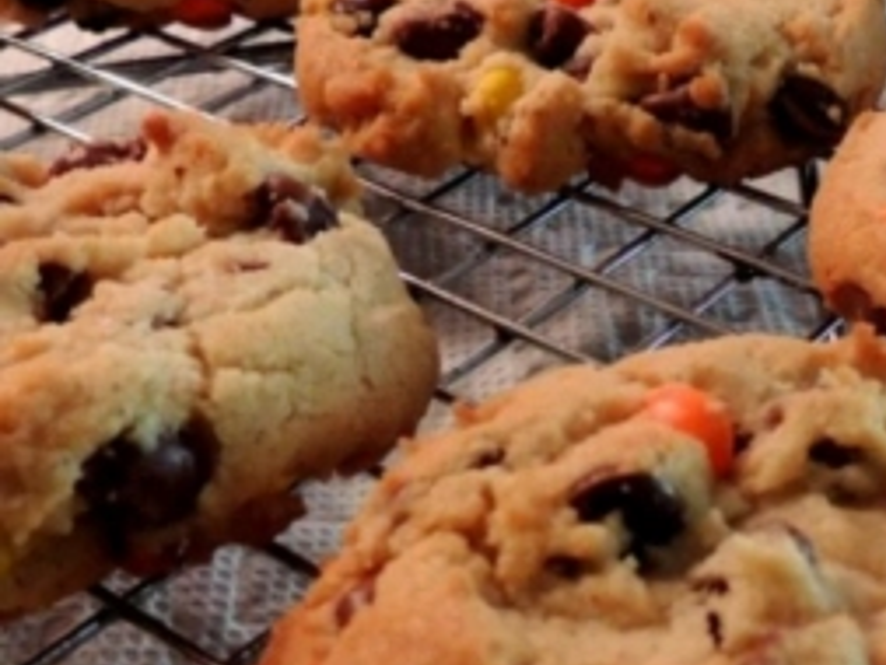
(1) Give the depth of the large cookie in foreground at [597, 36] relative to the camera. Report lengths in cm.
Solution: Its depth is about 34.8 centimetres.
